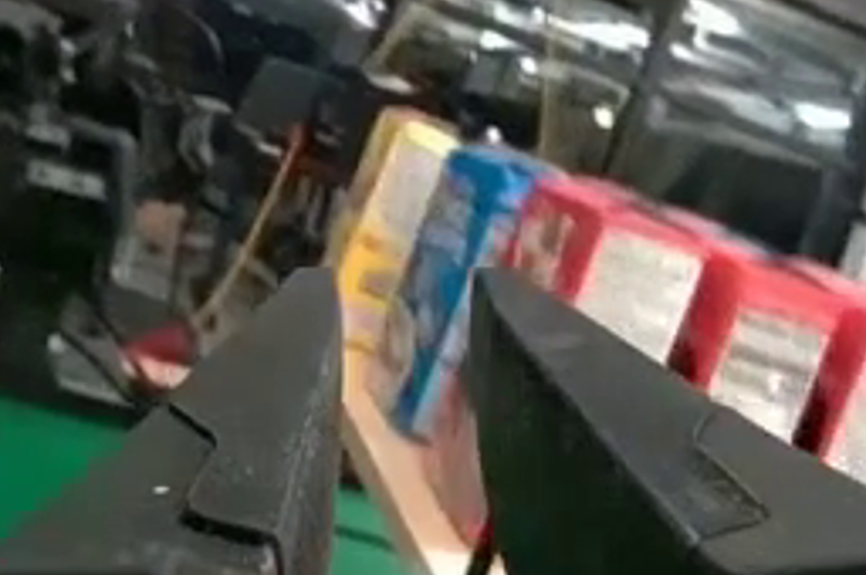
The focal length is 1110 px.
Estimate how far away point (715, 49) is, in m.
4.96
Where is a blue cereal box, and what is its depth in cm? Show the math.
Location: (485, 180)
Opposite edges: (385, 409), (504, 151)
Apparent size = √((504 - 385)² + (409 - 151)²) = 284 px
True size ≈ 12.3 cm
Depth = focal length · true size / apparent size = 1110 · 12.3 / 284 = 48.1 cm
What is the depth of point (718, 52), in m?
4.96
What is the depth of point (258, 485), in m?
0.07
